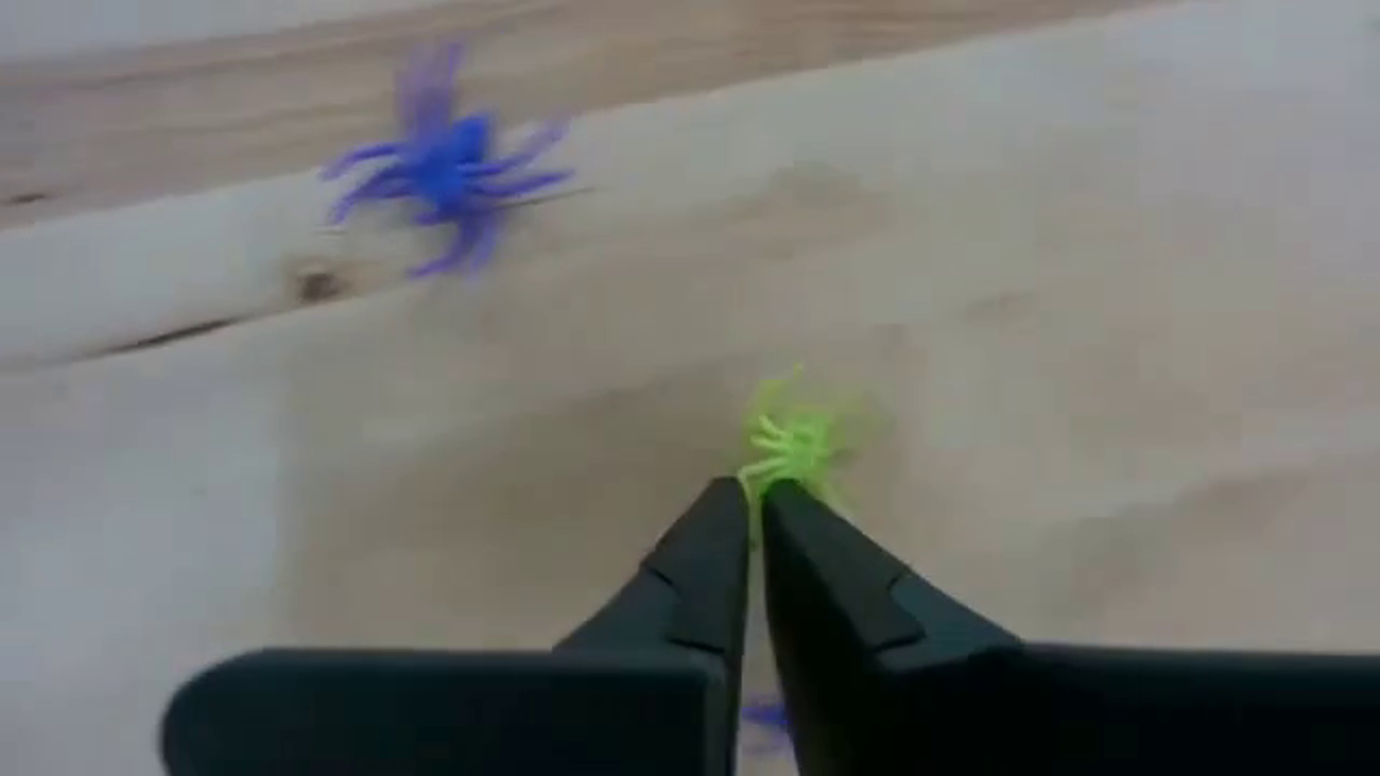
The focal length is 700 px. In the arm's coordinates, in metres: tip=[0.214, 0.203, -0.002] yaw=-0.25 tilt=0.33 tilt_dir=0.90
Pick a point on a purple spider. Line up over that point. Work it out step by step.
Purple spider: pixel (443, 160)
Where the gripper would land: (751, 508)
Error right in the picture ≈ -0.048 m
Error up in the picture ≈ 0.054 m
Picture right, in the arm's axes = (cos(yaw), sin(yaw)) = (cos(-0.25), sin(-0.25)) = (0.969, -0.247)
Picture up, in the arm's axes = (-sin(yaw), cos(yaw)) = (0.247, 0.969)
Move = error right × picture right + error up × picture up = -0.048 × (0.969, -0.247) + 0.054 × (0.247, 0.969) = (-0.033, 0.064) m
Target = tip + move = (0.214, 0.203) + (-0.033, 0.064) = (0.181, 0.267) m
Length of the move = √((-0.033)² + 0.064²) = 0.072 m
Lined up before moving (within 0.02 m)? 0.072 ≥ 0.02, so no
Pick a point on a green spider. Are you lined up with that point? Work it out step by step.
Green spider: pixel (798, 440)
Where the gripper would land: (751, 508)
Error right in the picture ≈ 0.008 m
Error up in the picture ≈ 0.010 m
Picture right, in the arm's axes = (cos(yaw), sin(yaw)) = (cos(-0.25), sin(-0.25)) = (0.969, -0.247)
Picture up, in the arm's axes = (-sin(yaw), cos(yaw)) = (0.247, 0.969)
Move = error right × picture right + error up × picture up = 0.008 × (0.969, -0.247) + 0.010 × (0.247, 0.969) = (0.010, 0.008) m
Target = tip + move = (0.214, 0.203) + (0.010, 0.008) = (0.224, 0.211) m
Length of the move = √(0.010² + 0.008²) = 0.013 m
Lined up (within 0.02 m)? 0.013 < 0.02, so yes
